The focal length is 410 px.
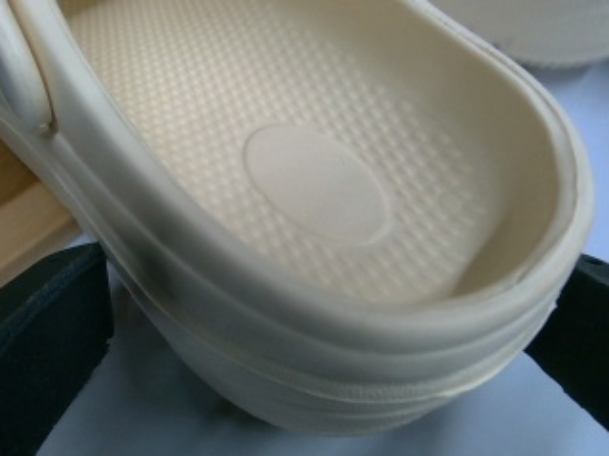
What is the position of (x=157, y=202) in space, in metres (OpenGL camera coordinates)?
(-0.022, 0.004, -0.060)

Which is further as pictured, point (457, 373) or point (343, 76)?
point (343, 76)

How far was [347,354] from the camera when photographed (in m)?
0.061

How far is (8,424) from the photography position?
0.054m

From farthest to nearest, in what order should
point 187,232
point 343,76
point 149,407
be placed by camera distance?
point 343,76 → point 149,407 → point 187,232

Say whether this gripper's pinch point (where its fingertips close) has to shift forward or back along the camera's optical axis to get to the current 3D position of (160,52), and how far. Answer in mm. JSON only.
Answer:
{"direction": "forward", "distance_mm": 26}

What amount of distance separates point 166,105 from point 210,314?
0.280ft

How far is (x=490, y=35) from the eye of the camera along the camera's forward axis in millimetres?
205

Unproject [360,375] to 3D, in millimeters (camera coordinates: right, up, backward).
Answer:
(8, -23, -64)

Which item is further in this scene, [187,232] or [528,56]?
[528,56]

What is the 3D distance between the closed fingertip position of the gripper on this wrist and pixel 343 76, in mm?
64

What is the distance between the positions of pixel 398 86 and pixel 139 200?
0.324 feet

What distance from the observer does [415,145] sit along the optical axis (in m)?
0.120

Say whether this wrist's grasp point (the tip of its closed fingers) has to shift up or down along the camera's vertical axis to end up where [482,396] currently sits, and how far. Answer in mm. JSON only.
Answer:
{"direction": "down", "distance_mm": 39}

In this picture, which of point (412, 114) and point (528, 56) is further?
point (528, 56)

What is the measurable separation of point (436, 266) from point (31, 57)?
9.1cm

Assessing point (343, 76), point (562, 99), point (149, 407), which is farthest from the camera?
point (562, 99)

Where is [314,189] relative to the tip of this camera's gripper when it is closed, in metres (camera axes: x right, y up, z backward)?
(0.001, 0.018, -0.001)

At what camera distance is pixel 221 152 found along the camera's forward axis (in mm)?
118

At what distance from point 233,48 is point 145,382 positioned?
0.374ft

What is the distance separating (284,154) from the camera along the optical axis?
0.122 meters

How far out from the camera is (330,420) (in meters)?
0.073

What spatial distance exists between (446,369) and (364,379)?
1.5 cm

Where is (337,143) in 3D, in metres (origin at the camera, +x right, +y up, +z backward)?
(0.010, 0.026, -0.126)

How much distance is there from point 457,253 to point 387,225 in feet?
0.060

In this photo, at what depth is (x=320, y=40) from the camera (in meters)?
0.145

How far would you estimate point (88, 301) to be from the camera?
72mm
